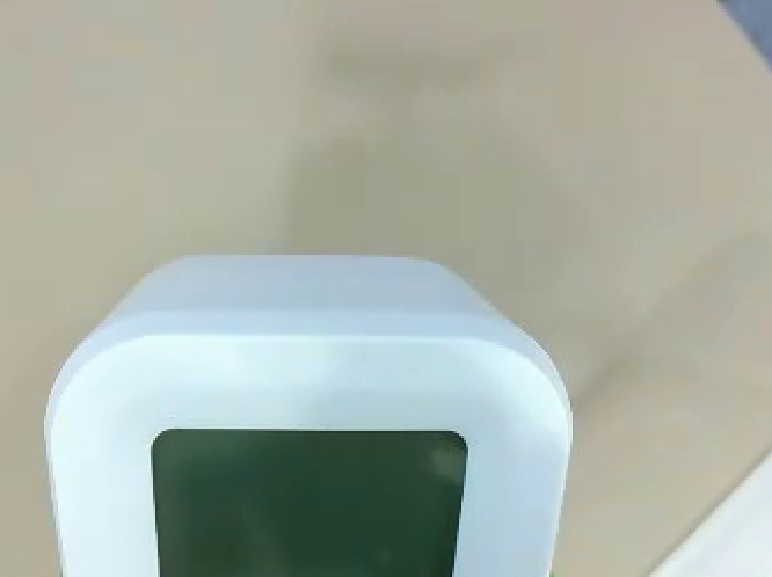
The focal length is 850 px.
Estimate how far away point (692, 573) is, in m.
0.455
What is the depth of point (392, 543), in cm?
10.3
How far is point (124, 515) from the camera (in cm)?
10.2
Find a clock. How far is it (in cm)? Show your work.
Pixel: (309, 554)
Edge pixels: (61, 559), (550, 559)
Apparent size = 550 − 61 = 489 px
Actual size ≈ 6.3 cm
Depth = focal length × actual size / apparent size = 850 × 6.3 / 489 = 11.0 cm
